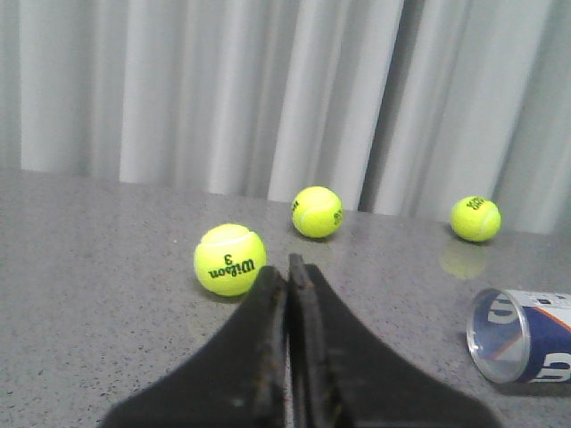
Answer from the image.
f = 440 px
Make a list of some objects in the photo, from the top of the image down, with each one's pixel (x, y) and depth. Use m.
yellow tennis ball: [318, 212], 0.542 m
yellow tennis ball: [474, 218], 0.615 m
yellow tennis ball: [228, 259], 0.388 m
blue and white can: [513, 335], 0.359 m

